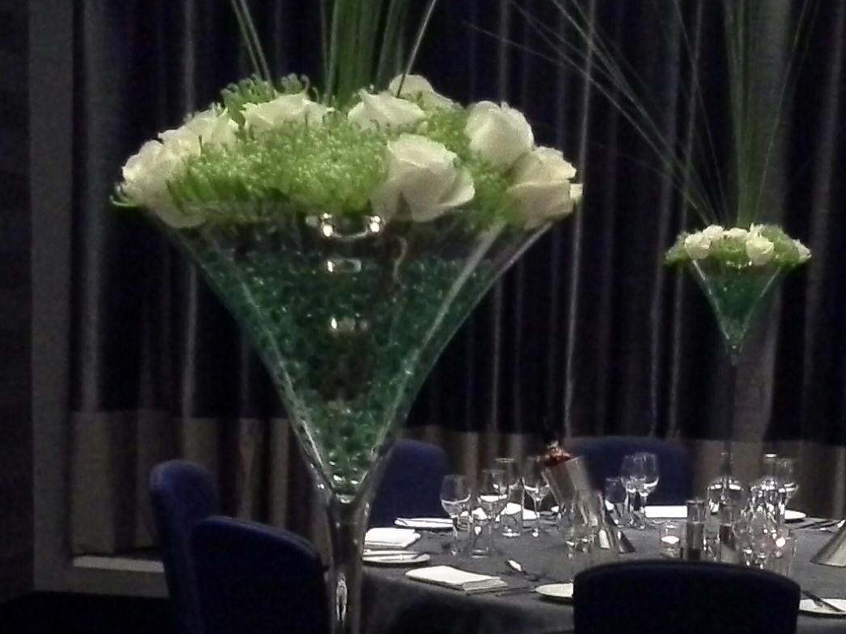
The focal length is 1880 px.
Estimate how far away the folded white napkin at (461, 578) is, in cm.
371.5
